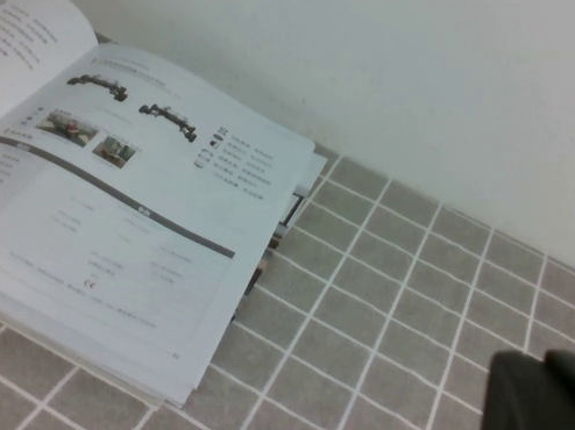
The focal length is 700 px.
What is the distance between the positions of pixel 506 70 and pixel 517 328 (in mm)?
189

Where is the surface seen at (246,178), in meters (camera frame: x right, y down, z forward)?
(-0.031, -0.028, 0.533)

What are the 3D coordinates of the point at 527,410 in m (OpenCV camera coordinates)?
(0.032, 0.026, 0.096)

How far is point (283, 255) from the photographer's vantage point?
501 millimetres

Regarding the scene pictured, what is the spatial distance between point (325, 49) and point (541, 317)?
26.7cm

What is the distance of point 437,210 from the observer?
60.3cm

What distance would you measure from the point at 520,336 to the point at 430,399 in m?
0.11

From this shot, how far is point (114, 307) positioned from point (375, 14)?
0.969ft

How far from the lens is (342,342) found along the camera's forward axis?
0.46 metres

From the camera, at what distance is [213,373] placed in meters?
0.41

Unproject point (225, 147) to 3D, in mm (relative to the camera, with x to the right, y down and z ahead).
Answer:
(-49, -53, 549)

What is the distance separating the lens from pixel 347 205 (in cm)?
57.0

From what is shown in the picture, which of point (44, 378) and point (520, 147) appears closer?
point (44, 378)

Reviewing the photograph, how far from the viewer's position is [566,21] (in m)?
0.49

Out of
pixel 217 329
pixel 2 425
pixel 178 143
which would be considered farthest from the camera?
pixel 178 143

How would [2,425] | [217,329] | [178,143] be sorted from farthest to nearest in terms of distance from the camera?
[178,143], [217,329], [2,425]

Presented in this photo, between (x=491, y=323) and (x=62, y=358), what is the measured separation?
304 millimetres

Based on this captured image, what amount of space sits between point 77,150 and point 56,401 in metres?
0.19

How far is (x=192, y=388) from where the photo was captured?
15.23 inches

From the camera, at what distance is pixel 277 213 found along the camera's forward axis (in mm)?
517

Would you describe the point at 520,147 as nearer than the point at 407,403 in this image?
No

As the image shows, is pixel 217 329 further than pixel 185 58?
No

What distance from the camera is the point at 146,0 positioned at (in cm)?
61.0
